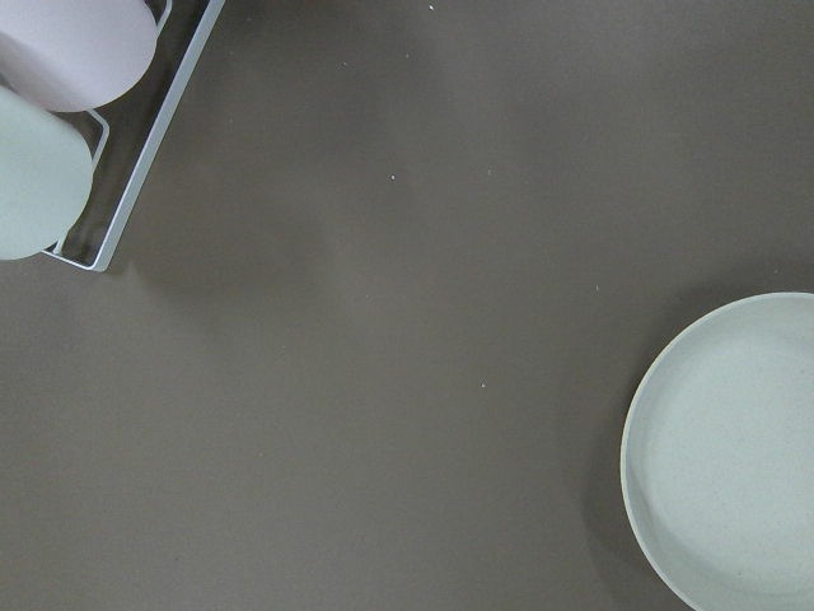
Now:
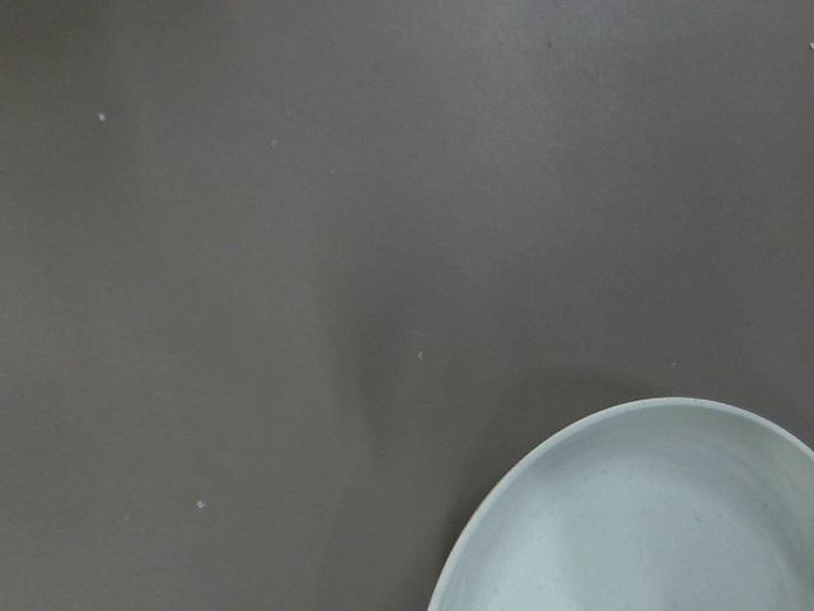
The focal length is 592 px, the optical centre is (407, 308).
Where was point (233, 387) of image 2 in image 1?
[490, 319]
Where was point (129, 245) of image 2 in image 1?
[422, 246]
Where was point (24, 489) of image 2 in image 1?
[393, 383]
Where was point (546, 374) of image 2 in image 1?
[682, 288]
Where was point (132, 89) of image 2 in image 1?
[408, 156]
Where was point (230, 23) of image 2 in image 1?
[454, 103]
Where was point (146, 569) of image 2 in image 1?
[461, 420]
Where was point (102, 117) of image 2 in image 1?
[395, 176]
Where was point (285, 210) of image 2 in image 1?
[504, 211]
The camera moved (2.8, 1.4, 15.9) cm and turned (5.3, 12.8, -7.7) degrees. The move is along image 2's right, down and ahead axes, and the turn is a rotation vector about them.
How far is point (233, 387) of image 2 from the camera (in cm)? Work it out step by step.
Match in image 1: (490, 319)
Lens distortion: small
Corrected for the turn = (490, 319) rotated by (-5.3, -12.8, 7.7) degrees = (352, 376)
Parallax in x = 352 - 233 = 119 px
Pixels from centre = 352 - 407 = -55 px
Depth = (focal length * move right - pixels from centre * move ahead) / parallax = (592 * 2.8 - (-55) * 15.9) / 119 = (1657.6 - (-874.5)) / 119 = 2532.1 / 119 = 21.3 cm
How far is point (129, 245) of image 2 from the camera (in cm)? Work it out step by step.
Match in image 1: (422, 246)
Lens distortion: small
Corrected for the turn = (422, 246) rotated by (-5.3, -12.8, 7.7) degrees = (293, 294)
Parallax in x = 293 - 129 = 164 px
Pixels from centre = 293 - 407 = -114 px
Depth = (focal length * move right - pixels from centre * move ahead) / parallax = (592 * 2.8 - (-114) * 15.9) / 164 = (1657.6 - (-1812.6)) / 164 = 3470.2 / 164 = 21.2 cm
